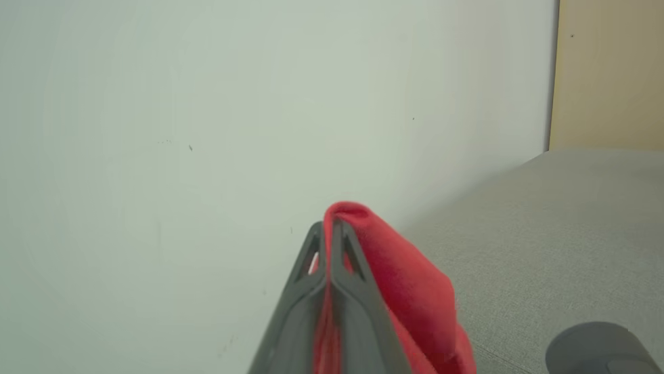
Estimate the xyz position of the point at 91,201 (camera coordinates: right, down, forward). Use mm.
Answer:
(-348, 20, 462)

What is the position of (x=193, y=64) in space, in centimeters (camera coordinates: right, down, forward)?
(-21.7, -19.3, 53.2)

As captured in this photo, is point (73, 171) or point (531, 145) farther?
point (531, 145)

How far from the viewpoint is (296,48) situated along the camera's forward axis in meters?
0.642

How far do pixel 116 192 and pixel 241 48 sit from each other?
311 millimetres

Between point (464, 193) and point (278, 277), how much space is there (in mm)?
719

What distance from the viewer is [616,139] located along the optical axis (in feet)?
3.776

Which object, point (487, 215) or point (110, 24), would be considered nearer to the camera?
point (110, 24)

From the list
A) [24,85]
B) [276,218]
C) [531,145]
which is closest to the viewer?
[24,85]

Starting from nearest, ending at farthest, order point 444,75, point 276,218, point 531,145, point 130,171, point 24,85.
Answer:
1. point 24,85
2. point 130,171
3. point 276,218
4. point 444,75
5. point 531,145

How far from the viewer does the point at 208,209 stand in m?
0.573

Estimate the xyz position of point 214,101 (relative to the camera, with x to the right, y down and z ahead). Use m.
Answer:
(-0.195, -0.141, 0.560)

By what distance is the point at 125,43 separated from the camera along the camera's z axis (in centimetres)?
46.9

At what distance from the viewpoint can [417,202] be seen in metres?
0.948

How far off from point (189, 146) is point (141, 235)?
16.2 centimetres

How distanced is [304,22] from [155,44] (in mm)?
275

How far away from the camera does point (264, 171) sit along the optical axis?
0.635m

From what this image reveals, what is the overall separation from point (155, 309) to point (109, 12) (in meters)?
0.452

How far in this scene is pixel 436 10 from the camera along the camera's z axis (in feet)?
2.861

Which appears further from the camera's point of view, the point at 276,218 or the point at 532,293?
the point at 276,218

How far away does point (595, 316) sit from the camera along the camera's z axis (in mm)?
399

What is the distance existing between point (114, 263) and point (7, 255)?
0.128 metres

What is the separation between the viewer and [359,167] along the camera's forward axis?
78.9cm
